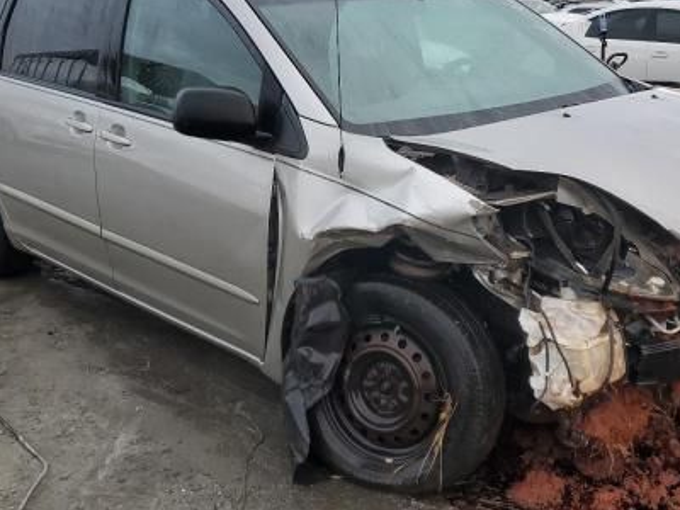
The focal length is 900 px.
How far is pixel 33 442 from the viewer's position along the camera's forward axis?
3.71 m

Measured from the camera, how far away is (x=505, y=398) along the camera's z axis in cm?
293

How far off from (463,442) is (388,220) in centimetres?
76

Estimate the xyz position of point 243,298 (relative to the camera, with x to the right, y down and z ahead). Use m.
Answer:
(-0.37, 0.16, 3.48)

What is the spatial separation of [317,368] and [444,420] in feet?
1.61

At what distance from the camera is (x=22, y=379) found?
14.0 ft

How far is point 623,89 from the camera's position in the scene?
3.99 metres

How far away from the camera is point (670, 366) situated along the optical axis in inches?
107

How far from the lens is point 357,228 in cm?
295

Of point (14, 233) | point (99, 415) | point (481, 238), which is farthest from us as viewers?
point (14, 233)

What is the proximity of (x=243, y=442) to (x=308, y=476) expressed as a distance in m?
0.40

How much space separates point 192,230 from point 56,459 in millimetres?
1019

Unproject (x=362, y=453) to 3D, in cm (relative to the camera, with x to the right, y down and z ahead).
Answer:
(8, 70, 320)

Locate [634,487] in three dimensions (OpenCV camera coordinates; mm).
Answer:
(998, 785, 3025)

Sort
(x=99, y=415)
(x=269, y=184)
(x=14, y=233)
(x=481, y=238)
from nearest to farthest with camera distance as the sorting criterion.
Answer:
(x=481, y=238), (x=269, y=184), (x=99, y=415), (x=14, y=233)

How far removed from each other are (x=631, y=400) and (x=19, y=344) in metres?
3.06

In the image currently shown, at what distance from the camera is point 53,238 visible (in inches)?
182

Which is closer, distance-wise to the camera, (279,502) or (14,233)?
(279,502)

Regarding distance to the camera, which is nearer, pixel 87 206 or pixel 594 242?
pixel 594 242

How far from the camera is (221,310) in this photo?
11.9ft

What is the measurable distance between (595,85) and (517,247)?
1.45m

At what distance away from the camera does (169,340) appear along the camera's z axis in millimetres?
4586

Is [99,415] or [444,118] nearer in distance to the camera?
[444,118]
